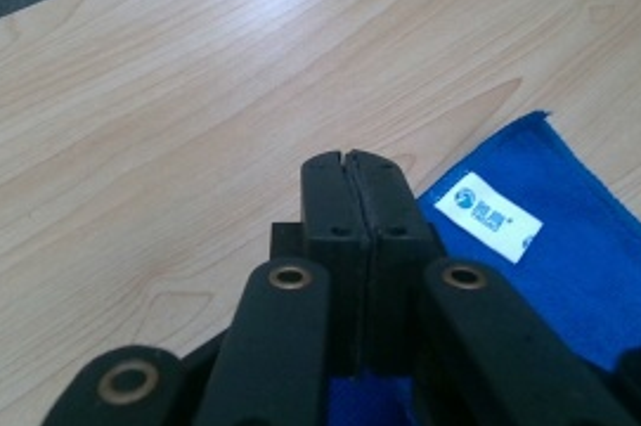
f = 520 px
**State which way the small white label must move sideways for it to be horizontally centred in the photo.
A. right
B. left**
B. left

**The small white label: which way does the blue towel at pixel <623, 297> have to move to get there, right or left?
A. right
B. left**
B. left

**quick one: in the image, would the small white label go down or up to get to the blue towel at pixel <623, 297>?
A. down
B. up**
A. down

